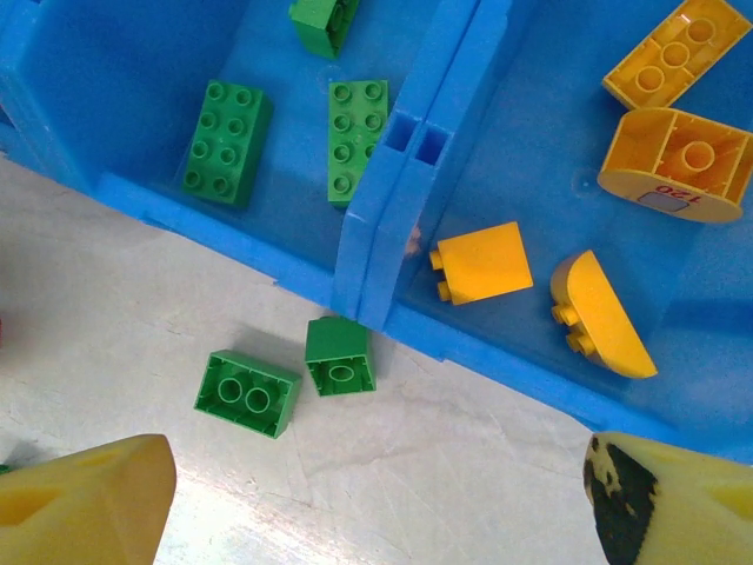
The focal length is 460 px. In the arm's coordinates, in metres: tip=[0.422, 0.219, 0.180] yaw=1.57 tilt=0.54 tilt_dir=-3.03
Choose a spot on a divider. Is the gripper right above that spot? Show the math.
Divider: at (406, 177)
Going straight down, the gripper lands at: (398, 370)
Gap right in the image ≈ 0.006 m
Gap up in the image ≈ 0.072 m
Image right, in the arm's axes = (cos(yaw), sin(yaw)) = (cos(1.57), sin(1.57)) = (0.001, 1.000)
Image up, in the arm's axes = (-sin(yaw), cos(yaw)) = (-1.000, 0.001)
Move = gap right · image right + gap up · image up = 0.006 · (0.001, 1.000) + 0.072 · (-1.000, 0.001) = (-0.072, 0.006) m
Target = tip + move = (0.422, 0.219) + (-0.072, 0.006) = (0.350, 0.225) m
Length of the move = √((-0.072)² + 0.006²) = 0.072 m
Lined up (within 0.02 m)? 0.072 ≥ 0.02, so no
